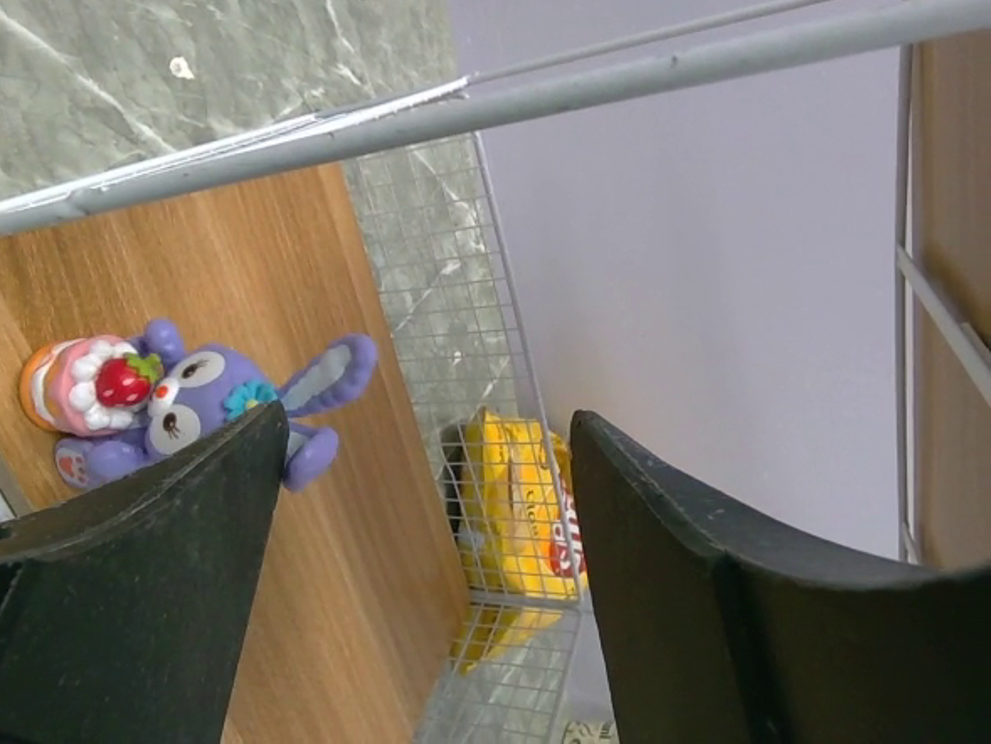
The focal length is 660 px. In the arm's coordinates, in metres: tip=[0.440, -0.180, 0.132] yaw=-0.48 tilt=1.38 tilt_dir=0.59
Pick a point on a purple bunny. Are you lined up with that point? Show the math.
Purple bunny: at (167, 408)
Spot straight below the gripper: (104, 424)
Offset right in the image ≈ -0.015 m (measured in the arm's xy plane; from this camera angle, the point appears right of the landing spot)
Offset up in the image ≈ 0.003 m
Image right, in the arm's axes = (cos(yaw), sin(yaw)) = (cos(-0.48), sin(-0.48)) = (0.887, -0.462)
Image up, in the arm's axes = (-sin(yaw), cos(yaw)) = (0.462, 0.887)
Move = offset right × image right + offset up × image up = -0.015 × (0.887, -0.462) + 0.003 × (0.462, 0.887) = (-0.012, 0.010) m
Target = tip + move = (0.440, -0.180) + (-0.012, 0.010) = (0.428, -0.170) m
Length of the move = √((-0.012)² + 0.010²) = 0.016 m
Lined up (within 0.02 m)? 0.016 < 0.02, so yes
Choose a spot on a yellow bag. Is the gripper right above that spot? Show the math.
Yellow bag: at (529, 507)
Spot straight below the gripper: (104, 424)
Offset right in the image ≈ 0.302 m
Offset up in the image ≈ -0.042 m
Image right, in the arm's axes = (cos(yaw), sin(yaw)) = (cos(-0.48), sin(-0.48)) = (0.887, -0.462)
Image up, in the arm's axes = (-sin(yaw), cos(yaw)) = (0.462, 0.887)
Move = offset right × image right + offset up × image up = 0.302 × (0.887, -0.462) + (-0.042) × (0.462, 0.887) = (0.248, -0.177) m
Target = tip + move = (0.440, -0.180) + (0.248, -0.177) = (0.688, -0.357) m
Length of the move = √(0.248² + (-0.177)²) = 0.305 m
Lined up (within 0.02 m)? 0.305 ≥ 0.02, so no
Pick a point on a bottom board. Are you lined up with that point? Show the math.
Bottom board: at (335, 492)
Spot straight below the gripper: (104, 424)
Offset right in the image ≈ 0.117 m
Offset up in the image ≈ -0.025 m
Image right, in the arm's axes = (cos(yaw), sin(yaw)) = (cos(-0.48), sin(-0.48)) = (0.887, -0.462)
Image up, in the arm's axes = (-sin(yaw), cos(yaw)) = (0.462, 0.887)
Move = offset right × image right + offset up × image up = 0.117 × (0.887, -0.462) + (-0.025) × (0.462, 0.887) = (0.092, -0.076) m
Target = tip + move = (0.440, -0.180) + (0.092, -0.076) = (0.532, -0.256) m
Length of the move = √(0.092² + (-0.076)²) = 0.119 m
Lined up (within 0.02 m)? 0.119 ≥ 0.02, so no
